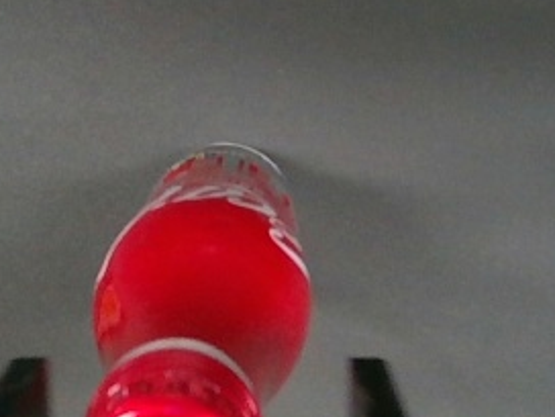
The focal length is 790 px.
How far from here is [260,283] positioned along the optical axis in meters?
0.16

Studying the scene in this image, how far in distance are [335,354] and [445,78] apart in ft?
0.36

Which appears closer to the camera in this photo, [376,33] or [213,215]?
[213,215]

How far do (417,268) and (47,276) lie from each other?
138 millimetres

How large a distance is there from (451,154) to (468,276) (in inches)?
1.84

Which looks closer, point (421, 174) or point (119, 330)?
point (119, 330)

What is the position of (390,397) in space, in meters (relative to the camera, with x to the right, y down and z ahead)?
(0.018, 0.030, 0.133)

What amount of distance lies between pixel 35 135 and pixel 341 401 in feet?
0.50

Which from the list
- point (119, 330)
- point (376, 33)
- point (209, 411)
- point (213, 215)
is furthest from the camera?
point (376, 33)

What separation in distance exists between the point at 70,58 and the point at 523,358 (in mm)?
204

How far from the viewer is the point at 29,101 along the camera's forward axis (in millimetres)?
282

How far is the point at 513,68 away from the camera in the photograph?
0.29 m

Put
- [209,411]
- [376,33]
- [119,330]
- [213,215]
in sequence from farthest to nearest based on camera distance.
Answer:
1. [376,33]
2. [213,215]
3. [119,330]
4. [209,411]

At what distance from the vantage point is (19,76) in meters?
0.28

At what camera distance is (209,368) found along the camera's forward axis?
114 millimetres

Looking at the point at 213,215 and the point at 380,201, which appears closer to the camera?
the point at 213,215

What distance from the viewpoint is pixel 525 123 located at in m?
0.29

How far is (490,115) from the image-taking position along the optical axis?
29.1cm

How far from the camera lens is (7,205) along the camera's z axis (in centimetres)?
28.9

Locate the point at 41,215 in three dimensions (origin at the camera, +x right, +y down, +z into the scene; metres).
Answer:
(-0.088, 0.002, 0.291)

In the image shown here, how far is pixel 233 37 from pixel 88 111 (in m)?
0.06

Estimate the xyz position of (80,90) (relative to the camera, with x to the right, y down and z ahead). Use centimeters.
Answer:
(-7.2, -4.3, 28.3)

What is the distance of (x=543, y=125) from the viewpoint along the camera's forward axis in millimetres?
293
